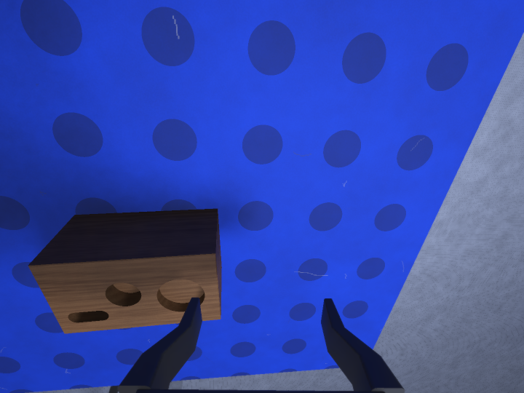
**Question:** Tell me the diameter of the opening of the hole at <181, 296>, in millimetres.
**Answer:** 31 mm

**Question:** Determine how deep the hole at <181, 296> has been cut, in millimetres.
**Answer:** 7 mm

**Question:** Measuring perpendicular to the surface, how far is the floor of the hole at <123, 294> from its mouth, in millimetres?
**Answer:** 11 mm

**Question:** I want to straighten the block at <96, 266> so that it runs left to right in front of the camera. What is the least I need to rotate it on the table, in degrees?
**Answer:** 1 deg

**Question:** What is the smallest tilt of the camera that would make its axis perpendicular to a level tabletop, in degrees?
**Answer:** 30 deg

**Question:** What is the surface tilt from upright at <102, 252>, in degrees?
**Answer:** 0 deg

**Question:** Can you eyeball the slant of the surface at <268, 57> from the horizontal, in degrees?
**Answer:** 0 deg

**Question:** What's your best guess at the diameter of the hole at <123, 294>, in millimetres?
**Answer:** 21 mm

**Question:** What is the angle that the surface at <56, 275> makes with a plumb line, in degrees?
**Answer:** 90 deg

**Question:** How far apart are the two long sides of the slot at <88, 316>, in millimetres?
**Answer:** 10 mm

